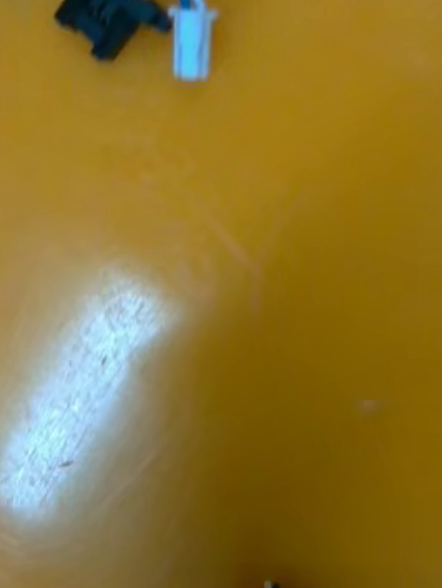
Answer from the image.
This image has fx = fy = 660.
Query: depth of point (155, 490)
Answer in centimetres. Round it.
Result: 10 centimetres
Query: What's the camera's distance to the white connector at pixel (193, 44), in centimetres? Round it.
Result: 8 centimetres
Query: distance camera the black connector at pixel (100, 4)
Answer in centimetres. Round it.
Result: 8 centimetres
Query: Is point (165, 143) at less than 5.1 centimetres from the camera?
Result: no
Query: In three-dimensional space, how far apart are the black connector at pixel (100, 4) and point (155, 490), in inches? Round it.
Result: 3 inches
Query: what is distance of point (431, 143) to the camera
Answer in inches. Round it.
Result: 3 inches
